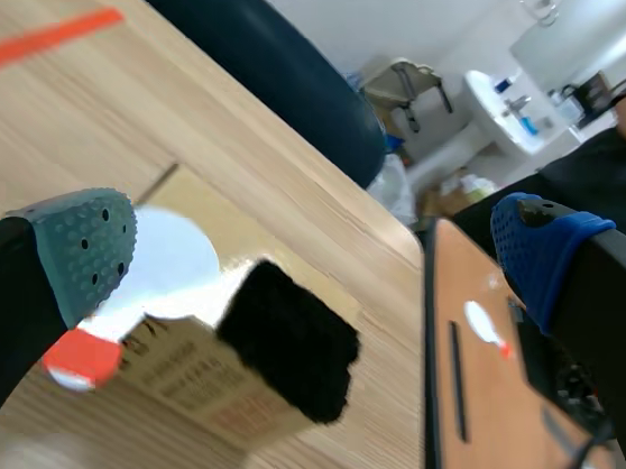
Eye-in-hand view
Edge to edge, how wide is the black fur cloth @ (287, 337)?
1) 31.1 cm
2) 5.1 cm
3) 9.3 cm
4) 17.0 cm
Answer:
3
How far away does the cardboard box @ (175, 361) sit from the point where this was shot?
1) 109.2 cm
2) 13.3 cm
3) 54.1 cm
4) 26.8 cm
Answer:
4
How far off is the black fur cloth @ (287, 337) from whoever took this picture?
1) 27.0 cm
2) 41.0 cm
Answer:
1
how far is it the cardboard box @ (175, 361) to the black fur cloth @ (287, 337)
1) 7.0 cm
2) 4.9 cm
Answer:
1
